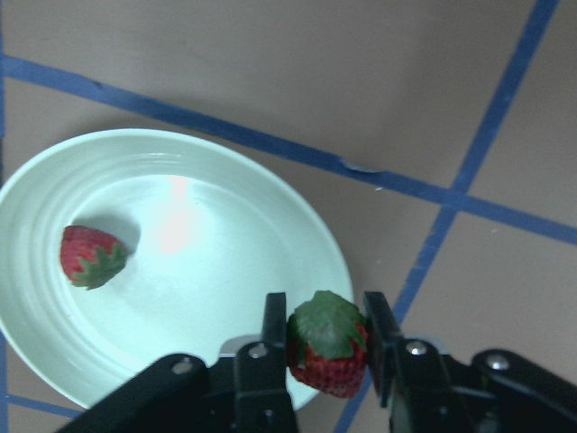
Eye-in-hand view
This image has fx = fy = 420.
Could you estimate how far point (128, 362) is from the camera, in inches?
10.6 inches
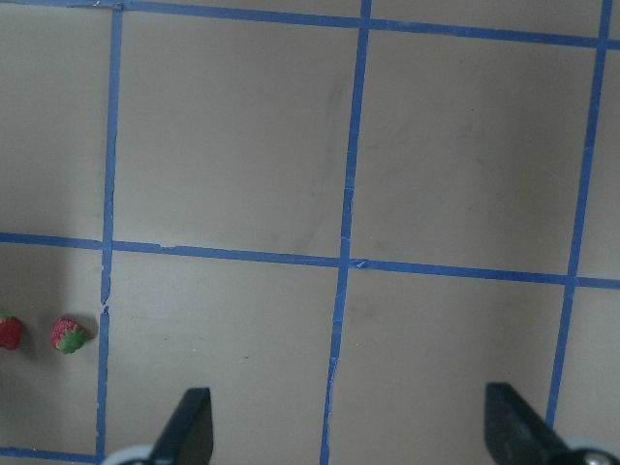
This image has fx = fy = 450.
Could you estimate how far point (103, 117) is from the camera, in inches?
17.6 inches
